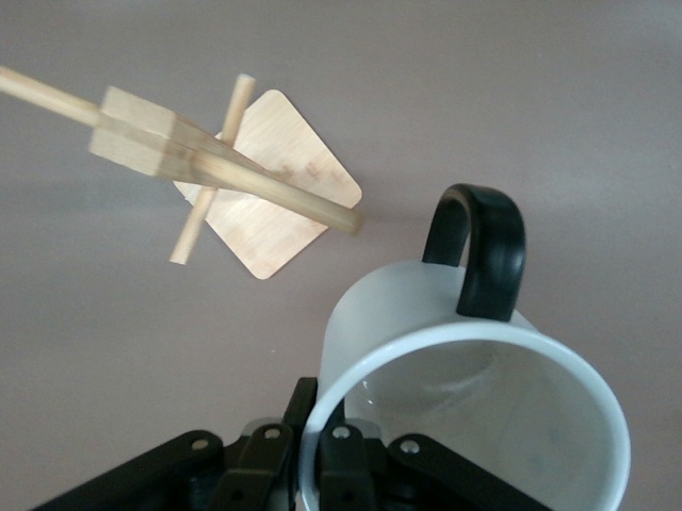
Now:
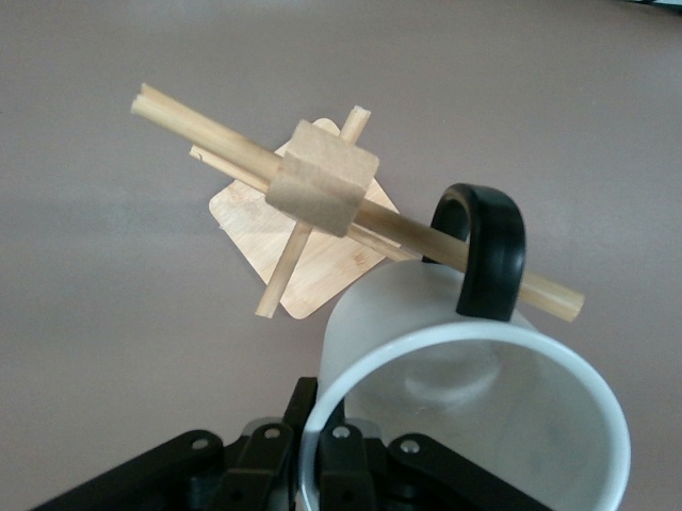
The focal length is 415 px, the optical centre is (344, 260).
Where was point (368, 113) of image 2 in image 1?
[251, 79]
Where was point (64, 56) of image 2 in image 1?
[31, 48]
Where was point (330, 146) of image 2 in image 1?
[135, 104]
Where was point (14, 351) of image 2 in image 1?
[15, 319]
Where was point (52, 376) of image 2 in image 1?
[50, 339]
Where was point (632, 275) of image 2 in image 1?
[585, 223]
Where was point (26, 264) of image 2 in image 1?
[17, 241]
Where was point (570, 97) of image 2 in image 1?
[515, 51]
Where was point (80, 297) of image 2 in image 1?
[67, 268]
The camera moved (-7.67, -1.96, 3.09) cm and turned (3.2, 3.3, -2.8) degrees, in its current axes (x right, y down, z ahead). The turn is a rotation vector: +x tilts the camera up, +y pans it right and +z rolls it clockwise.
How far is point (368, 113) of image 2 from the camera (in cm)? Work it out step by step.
In image 1: (251, 79)
Lens distortion: small
Without the rotation = (251, 79) rotated by (-3.2, -3.3, 2.8) degrees = (236, 99)
Parallax in x = 236 − 368 = -132 px
Pixels from centre = 236 − 344 = -108 px
Depth = (focal length × move right − pixels from centre × move ahead) / parallax = (415 × (-7.67) − (-108) × 3.09) / (-132) = (-3183.05 − (-333.72)) / (-132) = -2849.33 / (-132) = 21.6 cm
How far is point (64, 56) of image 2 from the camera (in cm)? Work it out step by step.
In image 1: (31, 48)
Lens distortion: small
Without the rotation = (31, 48) rotated by (-3.2, -3.3, 2.8) degrees = (12, 52)
Parallax in x = 12 − 64 = -52 px
Pixels from centre = 12 − 344 = -332 px
Depth = (focal length × move right − pixels from centre × move ahead) / parallax = (415 × (-7.67) − (-332) × 3.09) / (-52) = (-3183.05 − (-1025.88)) / (-52) = -2157.17 / (-52) = 41.5 cm
